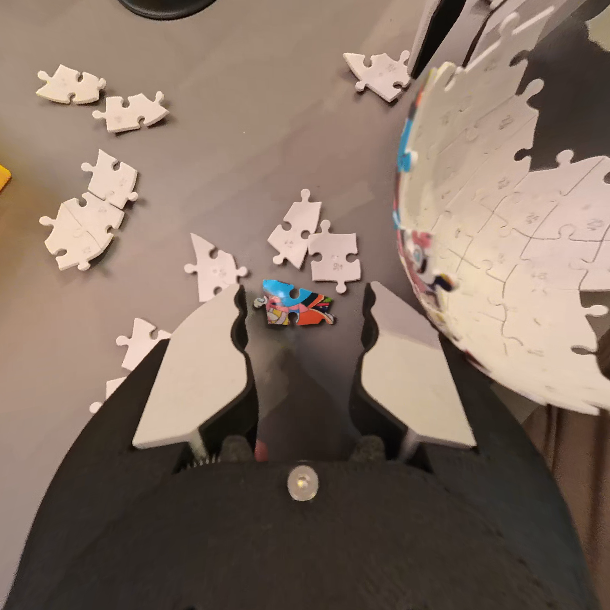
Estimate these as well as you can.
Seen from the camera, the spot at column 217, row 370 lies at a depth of 8 centimetres.
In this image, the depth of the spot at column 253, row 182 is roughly 15 centimetres.
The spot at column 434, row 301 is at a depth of 7 centimetres.
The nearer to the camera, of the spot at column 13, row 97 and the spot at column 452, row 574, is the spot at column 452, row 574.
